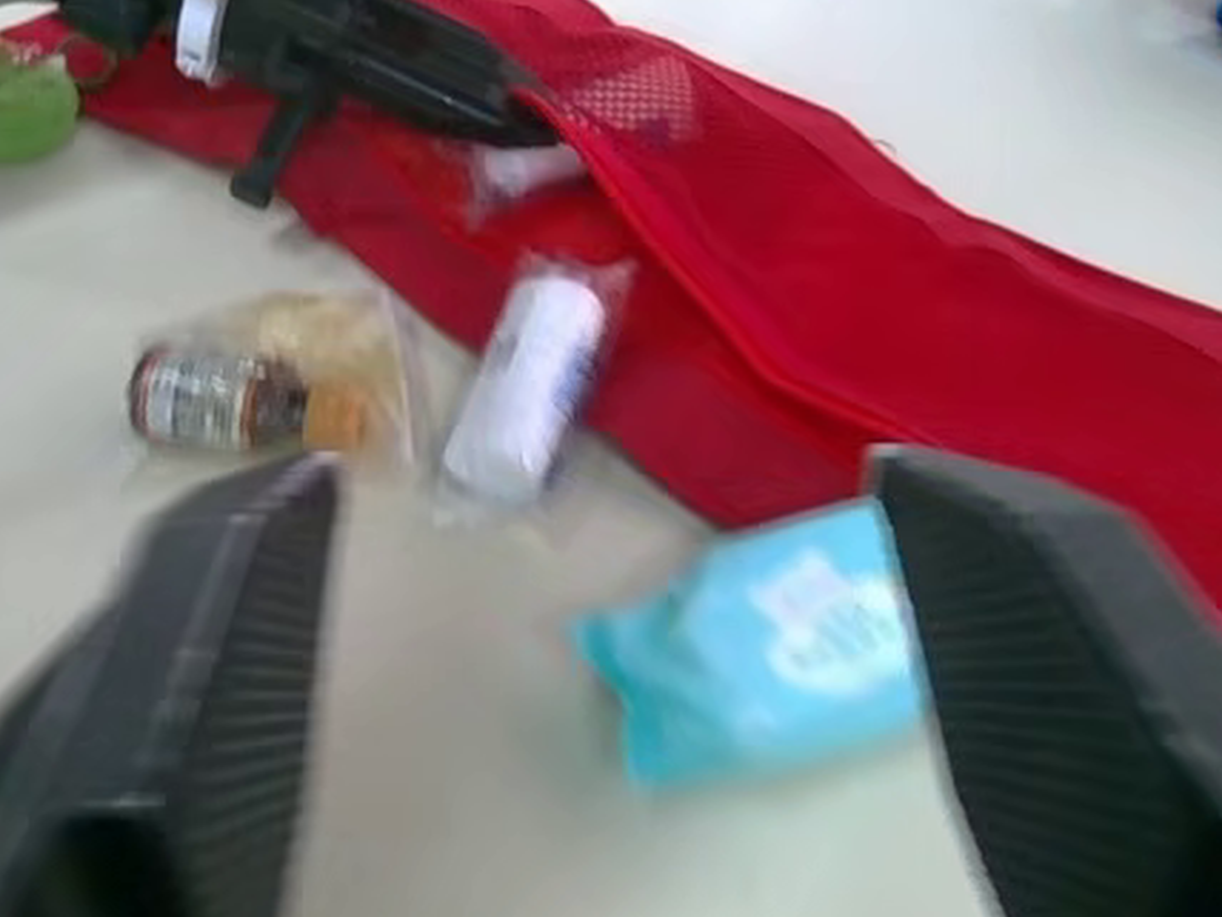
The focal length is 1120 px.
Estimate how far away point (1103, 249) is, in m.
0.357
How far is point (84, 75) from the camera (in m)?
0.394
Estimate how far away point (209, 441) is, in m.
0.292
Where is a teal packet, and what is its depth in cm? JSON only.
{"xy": [775, 661], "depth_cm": 23.0}
